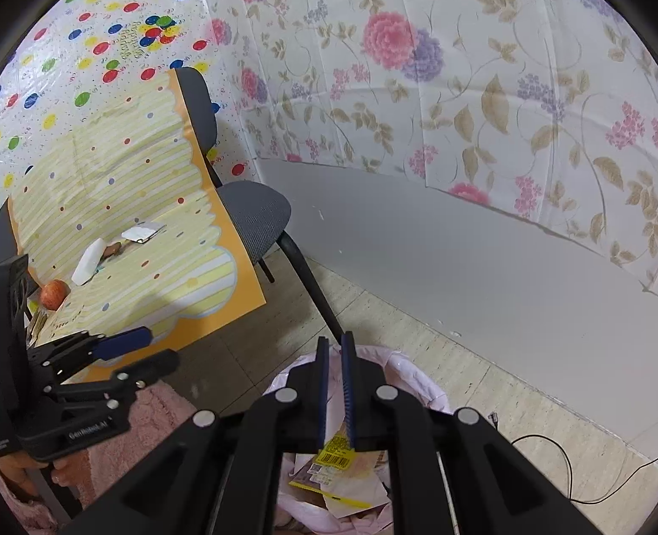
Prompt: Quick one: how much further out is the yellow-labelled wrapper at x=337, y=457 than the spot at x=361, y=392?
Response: 0.217 meters more distance.

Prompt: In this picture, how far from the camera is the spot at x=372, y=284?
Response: Depth: 0.784 meters.

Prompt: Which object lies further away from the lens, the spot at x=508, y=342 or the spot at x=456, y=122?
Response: That would be the spot at x=508, y=342.

